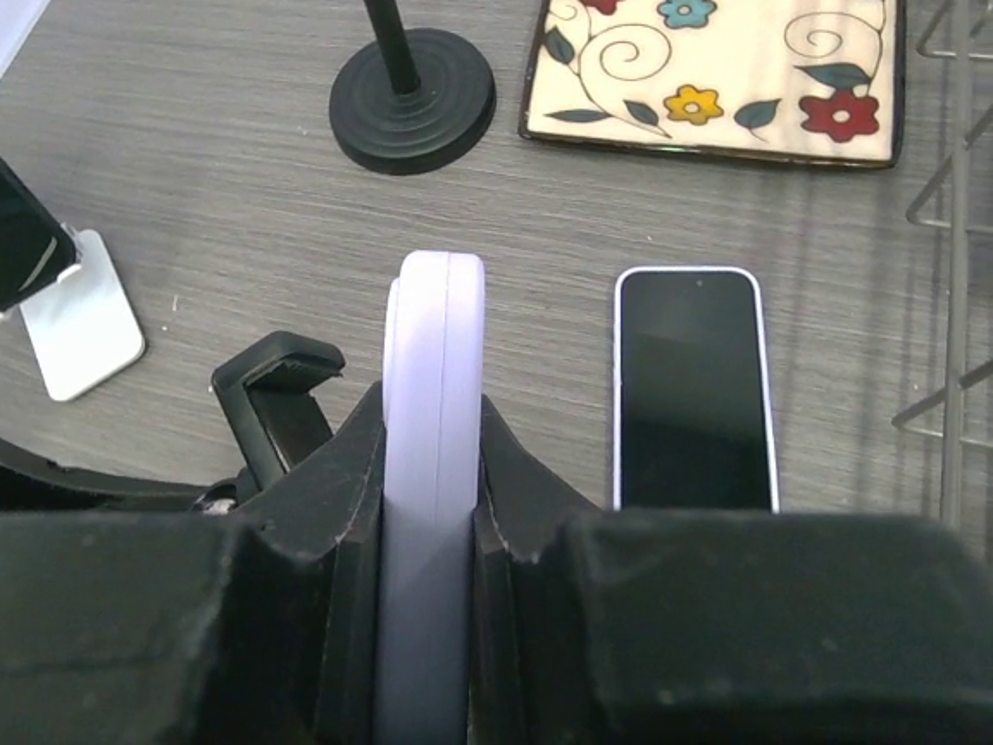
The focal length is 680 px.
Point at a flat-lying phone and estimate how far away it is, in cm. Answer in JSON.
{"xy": [692, 395], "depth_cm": 34.3}
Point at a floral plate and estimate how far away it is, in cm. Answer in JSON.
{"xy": [730, 37], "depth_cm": 41.9}
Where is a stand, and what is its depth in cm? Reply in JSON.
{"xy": [412, 99], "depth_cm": 43.3}
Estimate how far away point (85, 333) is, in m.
0.421
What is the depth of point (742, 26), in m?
0.420
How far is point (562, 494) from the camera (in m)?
0.089
